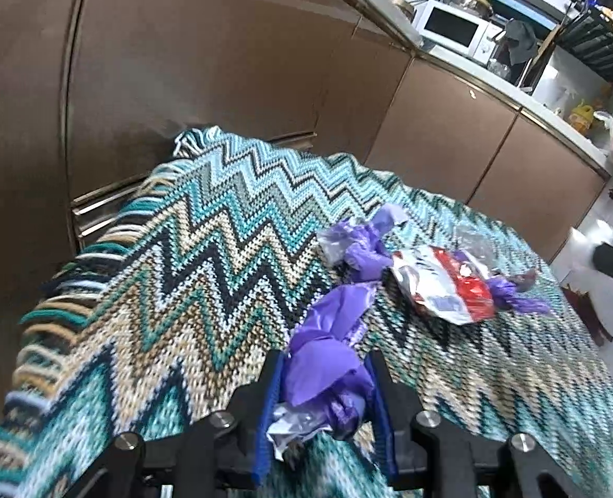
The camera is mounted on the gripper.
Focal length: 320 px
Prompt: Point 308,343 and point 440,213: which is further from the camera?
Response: Point 440,213

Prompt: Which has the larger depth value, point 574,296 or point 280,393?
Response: Point 574,296

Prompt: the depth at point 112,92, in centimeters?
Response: Roughly 24.9 centimeters

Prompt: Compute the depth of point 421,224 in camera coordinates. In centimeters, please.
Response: Roughly 38.8 centimeters

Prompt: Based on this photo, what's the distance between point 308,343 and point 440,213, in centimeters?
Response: Roughly 39.0 centimeters

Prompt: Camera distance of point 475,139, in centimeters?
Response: Roughly 104.3 centimeters

